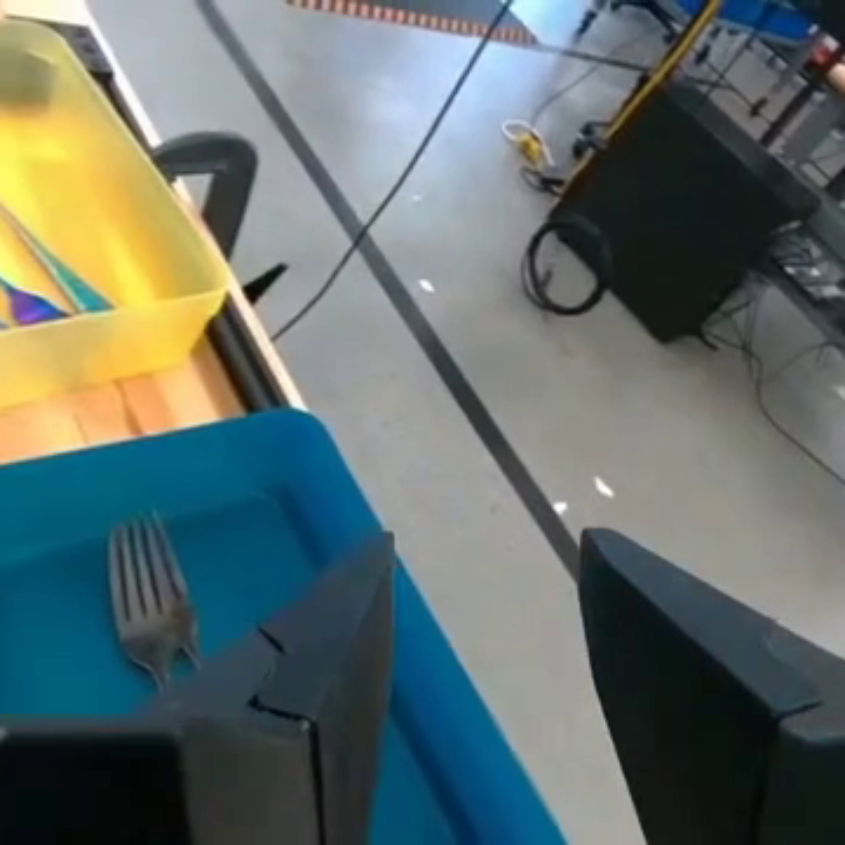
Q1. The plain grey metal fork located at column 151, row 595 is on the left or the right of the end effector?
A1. Left, as far as I can tell.

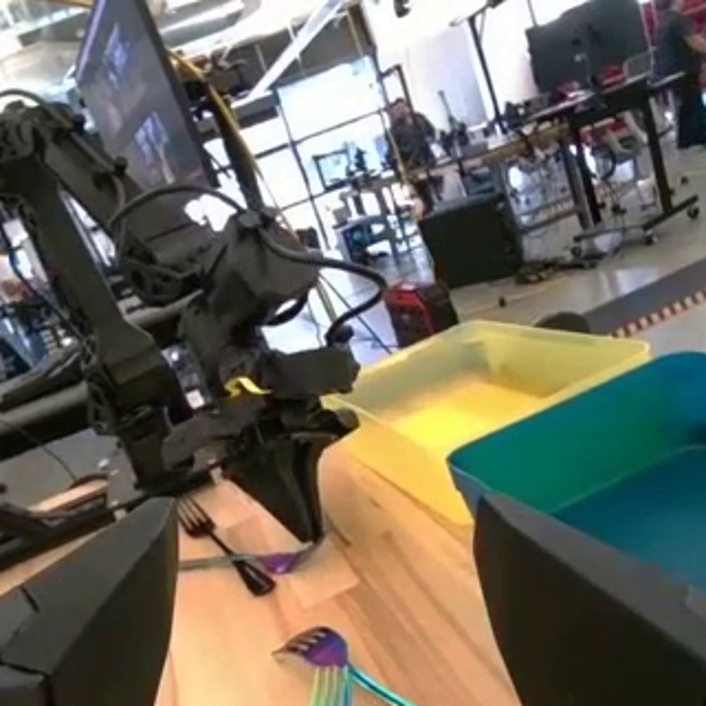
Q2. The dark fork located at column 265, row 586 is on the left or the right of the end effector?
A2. Left, as far as I can tell.

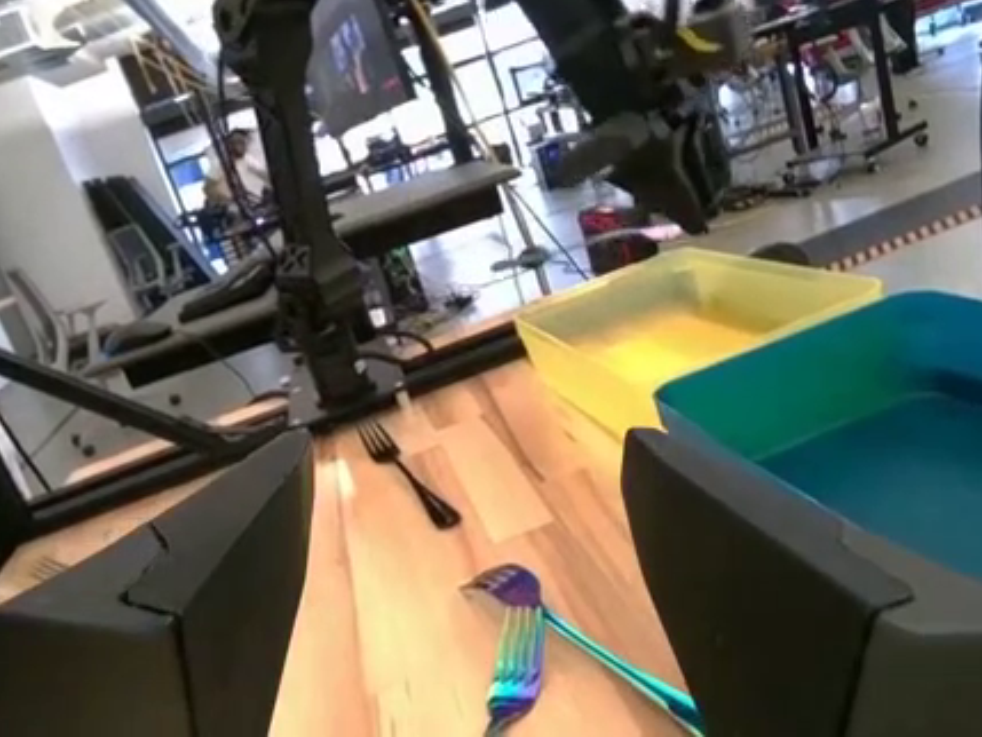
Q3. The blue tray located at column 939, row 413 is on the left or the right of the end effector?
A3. Right, as far as I can tell.

